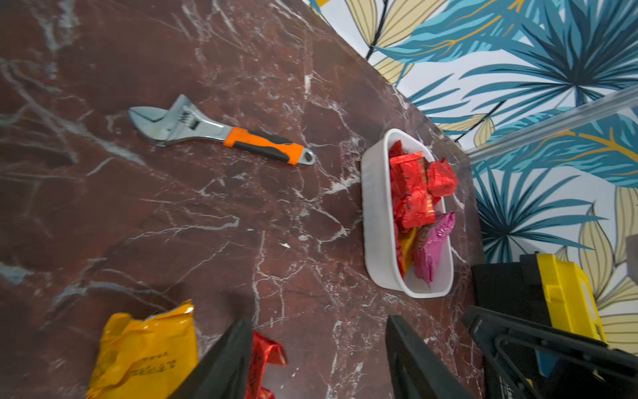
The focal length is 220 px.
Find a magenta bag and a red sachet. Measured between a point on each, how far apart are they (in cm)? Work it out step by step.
Magenta bag: pixel (433, 234), depth: about 35.6 cm
Red sachet: pixel (442, 178), depth: about 35.3 cm
Gap across the image: about 8.5 cm
Depth gap = 35.6 - 35.3 = 0.3 cm
Total distance = sqrt(gap across the image^2 + depth gap^2) = sqrt(8.5^2 + 0.3^2) = 8.5 cm
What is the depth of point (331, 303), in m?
0.294
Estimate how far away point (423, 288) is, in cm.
36.0
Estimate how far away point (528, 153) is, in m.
0.679
